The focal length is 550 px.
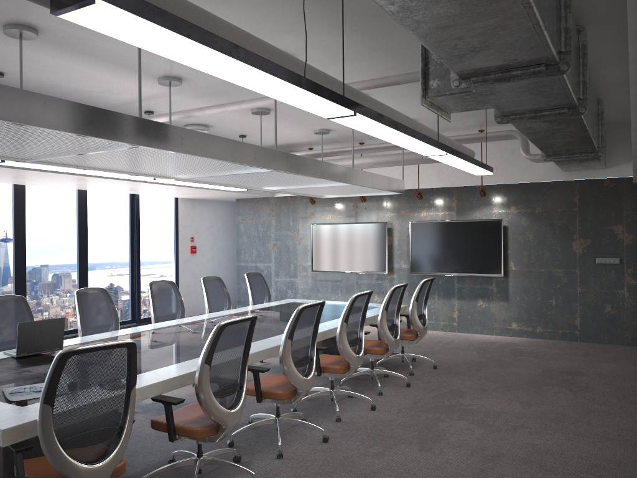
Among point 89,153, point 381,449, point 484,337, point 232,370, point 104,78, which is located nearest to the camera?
point 232,370

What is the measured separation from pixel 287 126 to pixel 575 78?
16.0 ft

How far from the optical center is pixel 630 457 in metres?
4.12

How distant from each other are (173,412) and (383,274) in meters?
6.80

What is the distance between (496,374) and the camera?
6.66 meters

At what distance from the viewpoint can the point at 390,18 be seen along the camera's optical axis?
168 inches

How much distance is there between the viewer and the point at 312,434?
4.68m

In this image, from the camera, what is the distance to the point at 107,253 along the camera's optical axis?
33.5 feet

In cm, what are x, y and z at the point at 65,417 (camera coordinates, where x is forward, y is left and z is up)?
(275, 126, -89)

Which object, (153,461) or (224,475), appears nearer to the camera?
(224,475)

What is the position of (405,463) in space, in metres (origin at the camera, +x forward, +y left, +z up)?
(4.04, -0.64, -1.65)

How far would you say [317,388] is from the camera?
5553 mm

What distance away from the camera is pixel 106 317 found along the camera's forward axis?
5.80 meters

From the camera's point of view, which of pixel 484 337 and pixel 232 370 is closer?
pixel 232 370

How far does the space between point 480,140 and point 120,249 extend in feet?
22.2

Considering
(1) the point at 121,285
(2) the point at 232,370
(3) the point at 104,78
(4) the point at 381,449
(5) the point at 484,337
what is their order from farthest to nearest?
(1) the point at 121,285
(5) the point at 484,337
(3) the point at 104,78
(4) the point at 381,449
(2) the point at 232,370

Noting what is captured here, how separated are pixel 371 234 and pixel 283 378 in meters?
5.82

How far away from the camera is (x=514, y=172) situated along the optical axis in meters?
9.10

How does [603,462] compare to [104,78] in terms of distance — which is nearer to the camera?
[603,462]

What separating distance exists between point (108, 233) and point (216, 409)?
758cm

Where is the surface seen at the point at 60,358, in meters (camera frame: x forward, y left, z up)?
(2.58, 1.21, -0.56)

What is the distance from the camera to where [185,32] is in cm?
221

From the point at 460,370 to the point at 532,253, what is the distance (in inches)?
119
